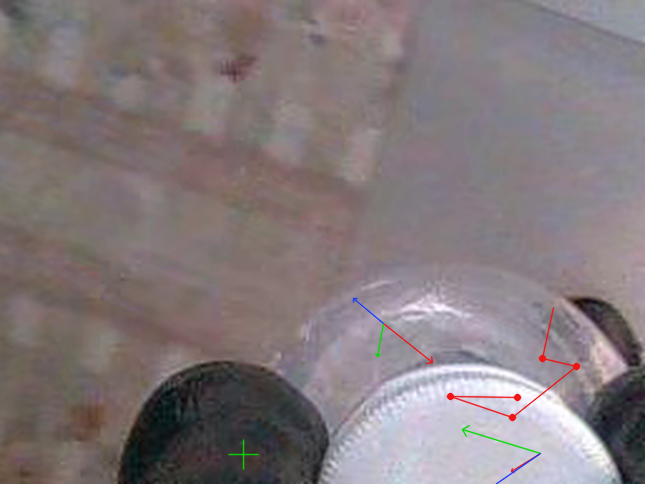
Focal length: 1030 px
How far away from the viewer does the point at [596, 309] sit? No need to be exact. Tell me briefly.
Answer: 61 cm, roughly.
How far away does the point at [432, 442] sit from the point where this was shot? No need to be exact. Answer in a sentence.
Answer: The depth is 9 cm.
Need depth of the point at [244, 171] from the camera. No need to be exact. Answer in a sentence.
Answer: I'd estimate 66 cm.
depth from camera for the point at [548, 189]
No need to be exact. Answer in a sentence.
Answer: It's 62 cm away.
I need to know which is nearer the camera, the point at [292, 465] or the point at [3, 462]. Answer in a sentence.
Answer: The point at [292, 465] is the nearer one.
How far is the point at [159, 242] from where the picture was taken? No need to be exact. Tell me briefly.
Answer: 67 cm or so.
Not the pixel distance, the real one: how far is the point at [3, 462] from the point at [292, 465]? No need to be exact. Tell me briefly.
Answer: Estimated: 65 cm.
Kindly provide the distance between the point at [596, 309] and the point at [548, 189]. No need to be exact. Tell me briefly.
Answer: About 8 cm apart.
